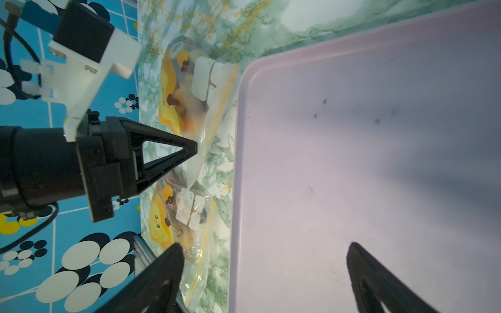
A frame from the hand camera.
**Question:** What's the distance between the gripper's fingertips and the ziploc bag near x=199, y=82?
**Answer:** 231mm

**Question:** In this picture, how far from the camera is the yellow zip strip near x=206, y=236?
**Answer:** 287mm

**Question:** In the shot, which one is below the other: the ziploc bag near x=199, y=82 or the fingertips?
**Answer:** the fingertips

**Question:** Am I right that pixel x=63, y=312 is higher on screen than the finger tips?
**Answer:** no

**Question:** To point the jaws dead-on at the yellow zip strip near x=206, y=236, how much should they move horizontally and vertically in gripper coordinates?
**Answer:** 90mm left / 155mm down

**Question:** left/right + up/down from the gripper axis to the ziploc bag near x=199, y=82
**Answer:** 90mm left / 62mm up

